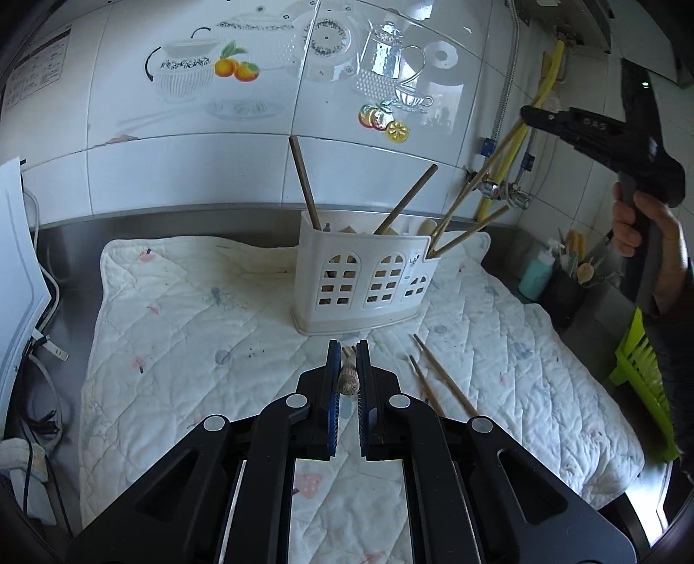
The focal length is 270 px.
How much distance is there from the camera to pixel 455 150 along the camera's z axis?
45.6cm

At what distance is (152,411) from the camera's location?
188 millimetres

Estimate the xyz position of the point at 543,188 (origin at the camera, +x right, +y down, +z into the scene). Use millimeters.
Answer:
(539, -255, 568)

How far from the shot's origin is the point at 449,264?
568mm

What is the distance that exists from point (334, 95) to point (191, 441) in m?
0.418

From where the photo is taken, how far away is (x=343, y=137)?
373 millimetres

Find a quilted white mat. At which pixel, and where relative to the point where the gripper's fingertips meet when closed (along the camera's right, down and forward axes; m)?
[182, 330], offset (-0.210, 0.028, 0.155)

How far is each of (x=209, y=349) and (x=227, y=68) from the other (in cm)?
36.5

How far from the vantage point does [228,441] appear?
0.055 meters

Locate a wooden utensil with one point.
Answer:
(348, 380)

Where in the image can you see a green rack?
[642,369]

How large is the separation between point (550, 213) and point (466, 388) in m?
0.572

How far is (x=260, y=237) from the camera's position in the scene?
1.275 feet

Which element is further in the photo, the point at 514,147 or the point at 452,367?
the point at 514,147

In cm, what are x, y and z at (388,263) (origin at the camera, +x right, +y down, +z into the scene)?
(4.6, -2.0, 31.0)

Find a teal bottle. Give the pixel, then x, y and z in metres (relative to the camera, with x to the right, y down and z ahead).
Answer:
(536, 273), at (0.455, -0.016, 0.538)

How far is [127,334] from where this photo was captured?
0.249 meters

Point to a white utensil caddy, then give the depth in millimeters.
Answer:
[365,278], 310 millimeters

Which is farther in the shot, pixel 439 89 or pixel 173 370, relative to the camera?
pixel 439 89

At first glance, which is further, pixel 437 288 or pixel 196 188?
pixel 437 288

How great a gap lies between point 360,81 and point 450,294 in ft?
1.332

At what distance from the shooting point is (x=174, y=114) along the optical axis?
253 mm
